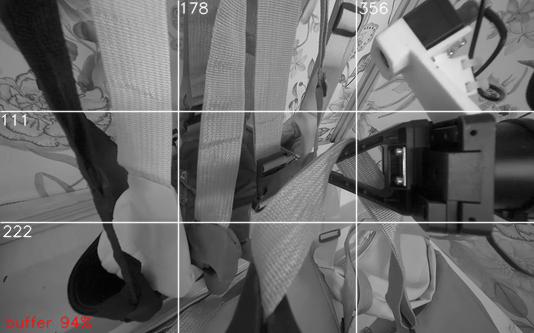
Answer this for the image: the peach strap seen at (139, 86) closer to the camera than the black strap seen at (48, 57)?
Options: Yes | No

No

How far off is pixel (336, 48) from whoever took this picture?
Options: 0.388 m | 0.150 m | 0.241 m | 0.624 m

0.241 m

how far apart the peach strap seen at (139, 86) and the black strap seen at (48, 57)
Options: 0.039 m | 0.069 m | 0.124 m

0.039 m

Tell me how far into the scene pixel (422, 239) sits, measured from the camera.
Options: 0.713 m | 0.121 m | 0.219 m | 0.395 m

0.395 m

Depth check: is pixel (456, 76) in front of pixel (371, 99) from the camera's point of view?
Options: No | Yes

Yes

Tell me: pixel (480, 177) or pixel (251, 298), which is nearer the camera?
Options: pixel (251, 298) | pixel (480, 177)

pixel (251, 298)

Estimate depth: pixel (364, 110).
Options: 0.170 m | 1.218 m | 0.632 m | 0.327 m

0.632 m

